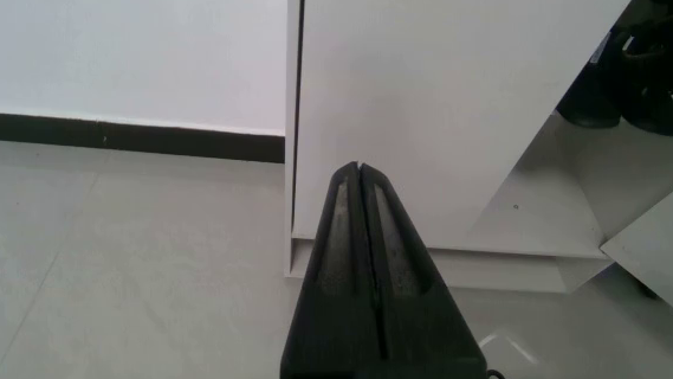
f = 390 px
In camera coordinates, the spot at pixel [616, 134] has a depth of 19.0 inches.
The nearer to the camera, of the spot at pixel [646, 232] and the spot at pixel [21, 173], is the spot at pixel [646, 232].
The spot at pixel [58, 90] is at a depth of 21.7 inches.
